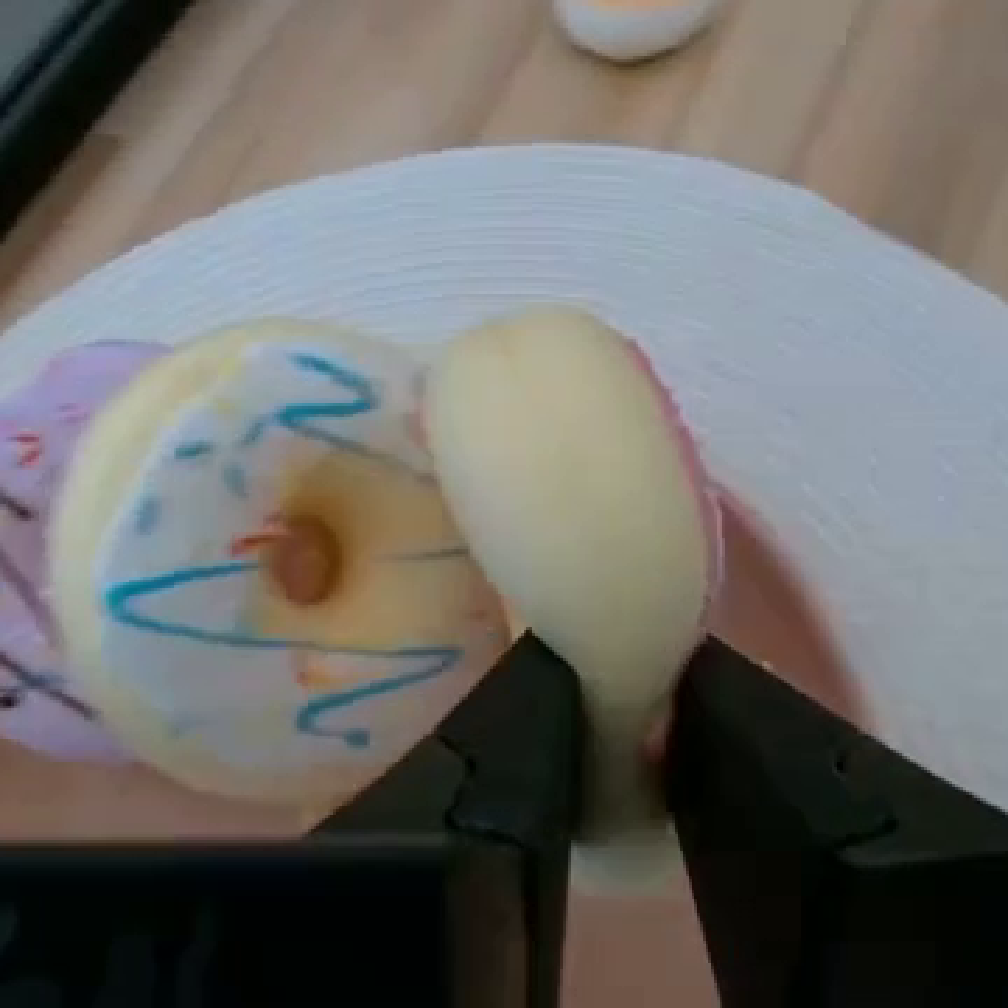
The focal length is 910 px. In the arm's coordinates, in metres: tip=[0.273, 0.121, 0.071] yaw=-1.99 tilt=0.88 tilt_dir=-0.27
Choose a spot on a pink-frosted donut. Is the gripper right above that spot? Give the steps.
Pink-frosted donut: at (578, 533)
Spot straight below the gripper: (623, 671)
Offset right in the image ≈ -0.002 m
Offset up in the image ≈ 0.005 m
Image right, in the arm's axes = (cos(yaw), sin(yaw)) = (cos(-1.99), sin(-1.99)) = (-0.407, -0.913)
Image up, in the arm's axes = (-sin(yaw), cos(yaw)) = (0.913, -0.407)
Move = offset right · image right + offset up · image up = -0.002 · (-0.407, -0.913) + 0.005 · (0.913, -0.407) = (0.005, 0.000) m
Goal = tip + move = (0.273, 0.121) + (0.005, 0.000) = (0.278, 0.121) m
Length of the move = √(0.005² + 0.000²) = 0.005 m
Lined up (within 0.02 m)? 0.005 < 0.02, so yes
